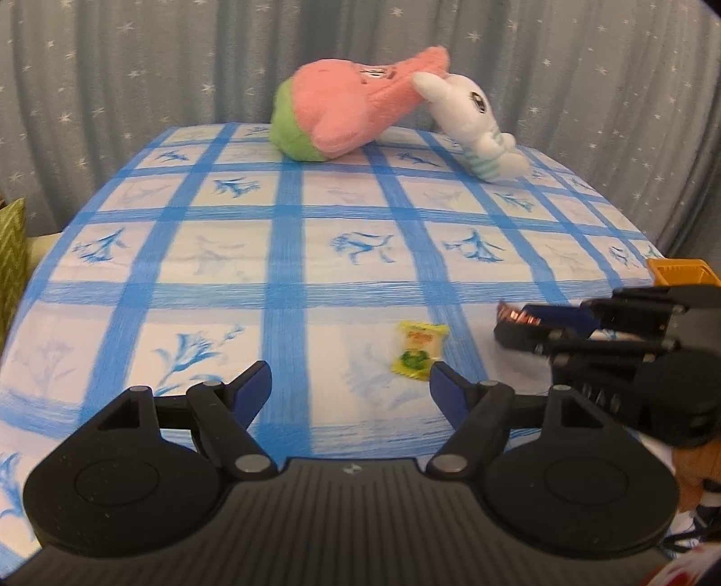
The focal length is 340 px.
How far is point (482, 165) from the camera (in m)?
0.40
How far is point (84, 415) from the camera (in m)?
0.14
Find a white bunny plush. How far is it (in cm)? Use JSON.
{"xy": [478, 126], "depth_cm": 34.8}
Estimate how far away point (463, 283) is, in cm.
26.0
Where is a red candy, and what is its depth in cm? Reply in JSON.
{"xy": [518, 314], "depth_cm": 18.6}
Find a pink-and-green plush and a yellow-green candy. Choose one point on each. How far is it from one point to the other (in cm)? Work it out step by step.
Pink-and-green plush: at (347, 108), depth ≈ 32.5 cm
Yellow-green candy: at (420, 350), depth ≈ 19.8 cm
Gap in the image plane ≈ 23.2 cm
Depth gap = 32.5 − 19.8 = 12.7 cm
Distance = √(gap in the image plane² + depth gap²) = √(23.2² + 12.7²) = 26.4 cm
